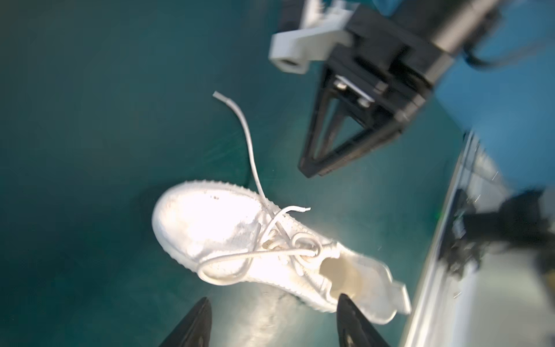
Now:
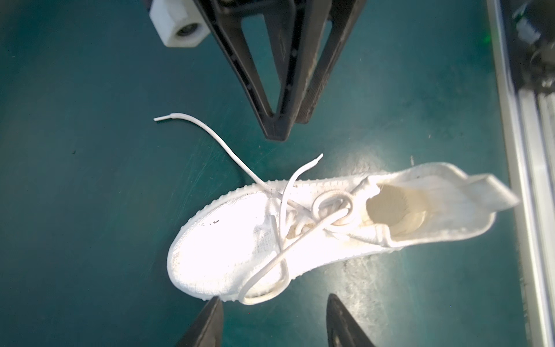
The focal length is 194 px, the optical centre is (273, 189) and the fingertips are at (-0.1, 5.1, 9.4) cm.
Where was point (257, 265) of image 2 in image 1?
[228, 250]
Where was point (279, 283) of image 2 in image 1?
[231, 277]
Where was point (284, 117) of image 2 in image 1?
[319, 166]
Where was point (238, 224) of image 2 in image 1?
[229, 212]
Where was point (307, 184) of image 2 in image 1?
[292, 221]
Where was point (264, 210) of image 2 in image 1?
[254, 215]
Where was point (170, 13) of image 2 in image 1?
[291, 50]
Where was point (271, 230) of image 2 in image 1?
[252, 233]
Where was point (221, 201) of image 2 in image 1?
[227, 186]
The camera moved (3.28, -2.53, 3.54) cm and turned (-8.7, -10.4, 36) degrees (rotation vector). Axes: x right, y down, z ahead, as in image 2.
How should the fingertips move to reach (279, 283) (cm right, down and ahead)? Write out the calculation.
Match in image 1: (231, 277)
Lens distortion: small
With the camera's turn undone = (231, 277) rotated by (8.7, 10.4, -36) degrees = (313, 242)
Parallax in y = 242 - 283 = -41 px
Pixels from centre = 242 - 189 = 53 px
Depth = (focal length * move down - pixels from centre * move ahead) / parallax = (194 * (-2.53) - 53 * 3.54) / (-41) = (-490.82 - 187.62) / (-41) = -678.44 / (-41) = 16.5 cm
Right of the camera ~ 0.6 cm
Down from the camera ~ 7.5 cm
From the fingertips = (right, down, depth) - fingertips = (0.6, 7.5, 16.5) - (-0.1, 5.1, 9.4) = (0.7, 2.4, 7.1) cm
Between the fingers? no
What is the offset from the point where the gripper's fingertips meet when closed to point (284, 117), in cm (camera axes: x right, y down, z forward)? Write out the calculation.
Match in image 1: (319, 166)
Lens distortion: small
With the camera's turn undone = (319, 166) rotated by (8.7, 10.4, -36) degrees = (324, 99)
Parallax in x = 324 - 284 = 40 px
Pixels from centre = 324 - 273 = 51 px
Depth = (focal length * move right - pixels from centre * move ahead) / parallax = (194 * 3.28 - 51 * 3.54) / 40 = (636.32 - 180.54) / 40 = 455.78 / 40 = 11.4 cm
Right of the camera ~ 0.6 cm
Down from the camera ~ -3.9 cm
From the fingertips = (right, down, depth) - fingertips = (0.6, -3.9, 11.4) - (-0.1, 5.1, 9.4) = (0.7, -9.0, 2.0) cm
Between the fingers? no
